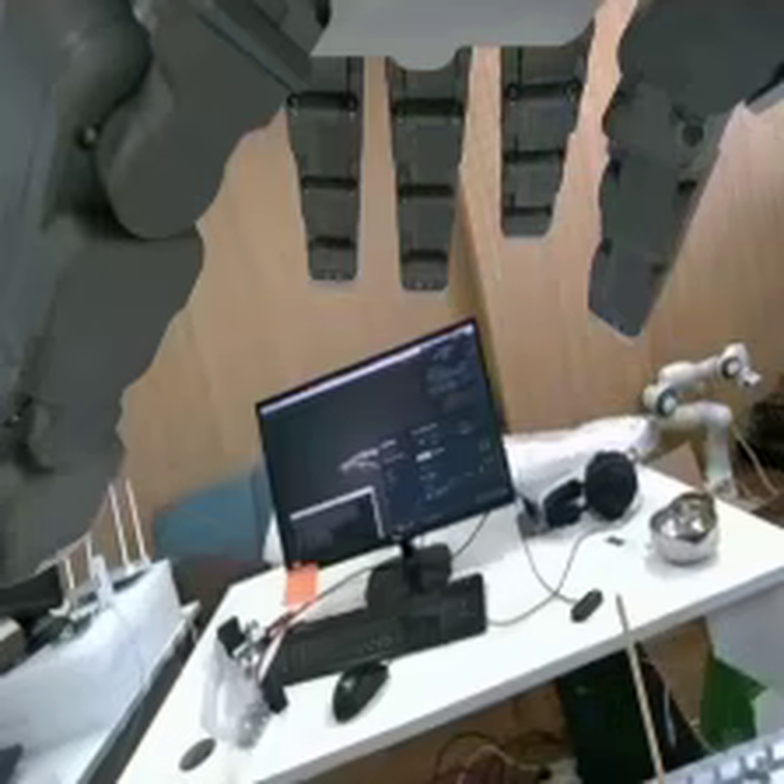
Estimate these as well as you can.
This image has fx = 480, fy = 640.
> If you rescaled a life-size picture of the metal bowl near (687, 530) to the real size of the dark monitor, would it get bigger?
Yes
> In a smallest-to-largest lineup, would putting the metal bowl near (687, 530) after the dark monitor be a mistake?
Yes
